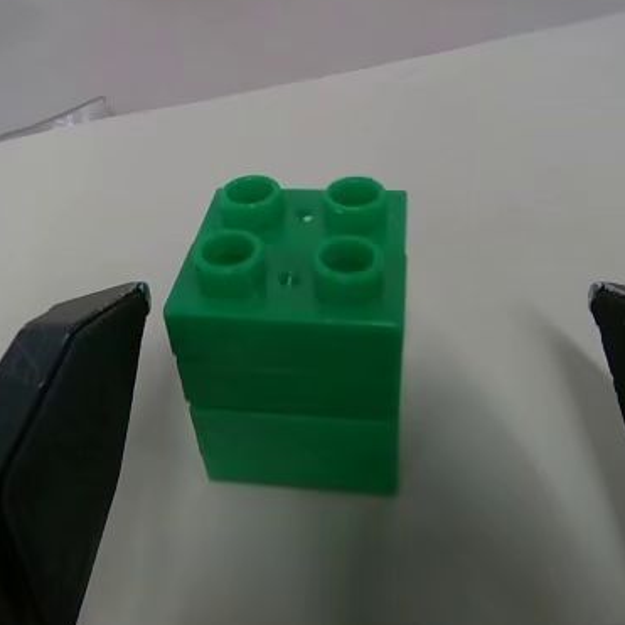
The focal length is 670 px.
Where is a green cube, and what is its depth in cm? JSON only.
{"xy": [293, 337], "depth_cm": 8.3}
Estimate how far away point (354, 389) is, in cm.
8.8
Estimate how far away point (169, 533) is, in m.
0.102
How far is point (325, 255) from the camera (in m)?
0.086
